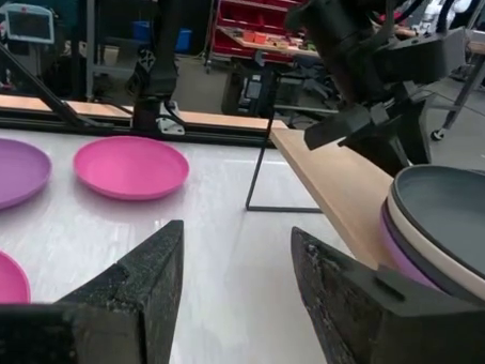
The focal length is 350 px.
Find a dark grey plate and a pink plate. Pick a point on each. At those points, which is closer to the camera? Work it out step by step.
Dark grey plate: pixel (473, 212), depth: about 29.6 cm
Pink plate: pixel (135, 169), depth: about 59.4 cm
Comparison: 29.6 < 59.4
Closer to the camera: dark grey plate
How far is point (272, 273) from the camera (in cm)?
44.4
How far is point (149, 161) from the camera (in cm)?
61.9
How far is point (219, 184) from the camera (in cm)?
60.2
